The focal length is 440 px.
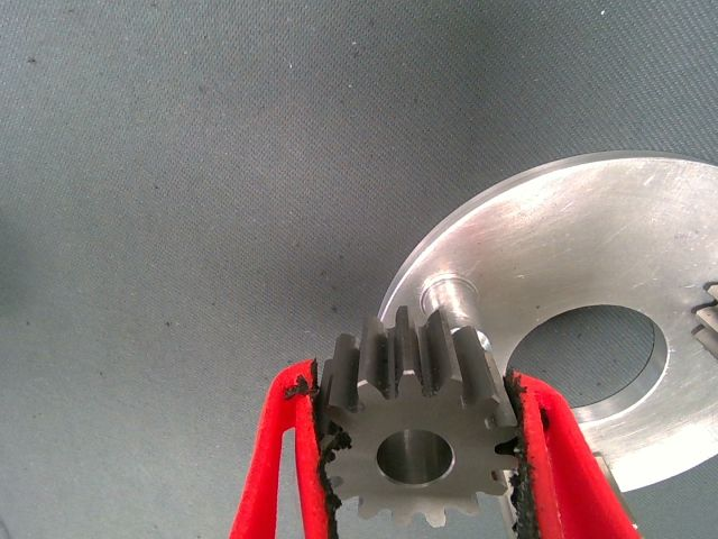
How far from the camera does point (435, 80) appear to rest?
0.109 m

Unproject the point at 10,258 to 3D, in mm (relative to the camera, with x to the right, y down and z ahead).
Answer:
(-115, -5, 140)

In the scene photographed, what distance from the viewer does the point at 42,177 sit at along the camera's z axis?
0.414 ft

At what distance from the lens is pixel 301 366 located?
0.293 ft

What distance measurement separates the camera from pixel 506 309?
129 mm

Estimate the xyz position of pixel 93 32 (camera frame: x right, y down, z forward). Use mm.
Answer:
(-67, -60, 107)

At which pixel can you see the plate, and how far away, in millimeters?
(583, 240), 117 millimeters

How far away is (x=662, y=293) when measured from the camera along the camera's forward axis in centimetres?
12.7

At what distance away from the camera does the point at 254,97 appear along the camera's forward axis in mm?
113

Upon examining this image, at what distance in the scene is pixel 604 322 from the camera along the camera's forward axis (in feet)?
0.470

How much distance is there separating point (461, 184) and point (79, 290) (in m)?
0.128

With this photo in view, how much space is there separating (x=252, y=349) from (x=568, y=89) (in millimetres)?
125

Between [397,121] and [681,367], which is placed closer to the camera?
[397,121]

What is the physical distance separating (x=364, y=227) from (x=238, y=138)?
0.139 ft

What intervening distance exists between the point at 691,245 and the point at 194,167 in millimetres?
140

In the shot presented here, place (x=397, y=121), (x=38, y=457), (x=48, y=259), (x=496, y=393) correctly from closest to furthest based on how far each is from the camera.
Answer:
1. (x=496, y=393)
2. (x=397, y=121)
3. (x=48, y=259)
4. (x=38, y=457)

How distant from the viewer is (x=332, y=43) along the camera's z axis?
0.349 feet

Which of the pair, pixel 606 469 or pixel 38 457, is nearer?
pixel 606 469
